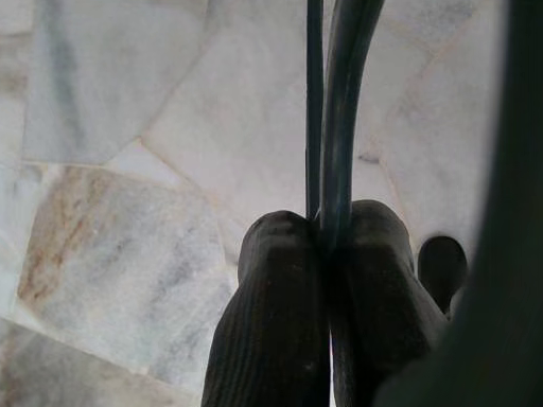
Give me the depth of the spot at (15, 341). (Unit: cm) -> Around 81.4 cm.
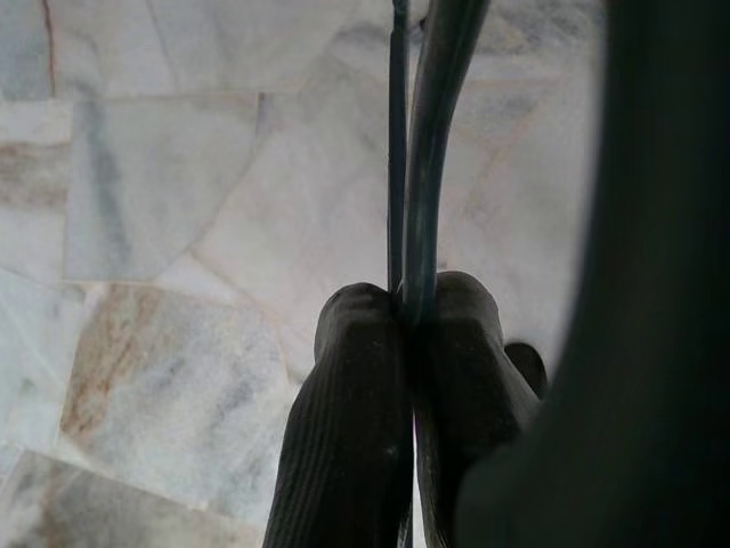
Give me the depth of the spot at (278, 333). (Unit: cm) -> Around 71.7 cm.
